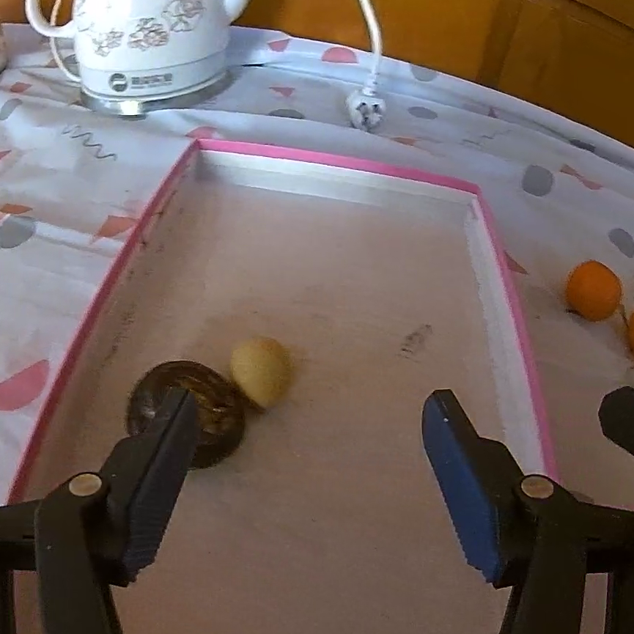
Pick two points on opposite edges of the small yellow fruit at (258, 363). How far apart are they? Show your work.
Physical size ≈ 2.7 cm
Endpoints: (241, 342), (283, 394)
Size in pixels = √((283 − 241)² + (394 − 342)²) = 67 px
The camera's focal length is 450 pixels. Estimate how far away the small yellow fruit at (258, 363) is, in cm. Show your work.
Depth = focal length × physical size ÷ size in pixels = 450 × 2.7 ÷ 67 = 18.1 cm
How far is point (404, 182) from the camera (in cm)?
28.1
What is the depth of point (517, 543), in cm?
6.1
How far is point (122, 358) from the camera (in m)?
0.19
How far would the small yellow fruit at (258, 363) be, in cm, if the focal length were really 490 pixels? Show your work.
Depth = focal length × physical size ÷ size in pixels = 490 × 2.7 ÷ 67 = 19.7 cm
